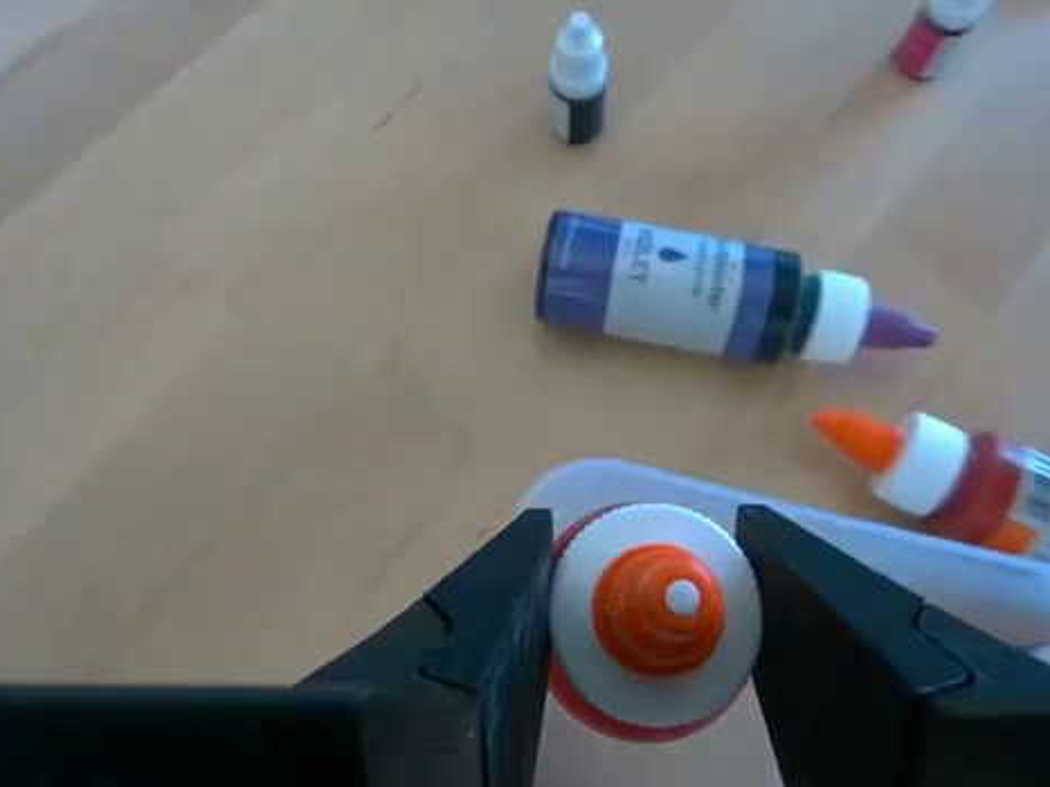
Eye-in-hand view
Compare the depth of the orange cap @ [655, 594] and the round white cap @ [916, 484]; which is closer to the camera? the orange cap
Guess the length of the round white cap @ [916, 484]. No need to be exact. 3 cm
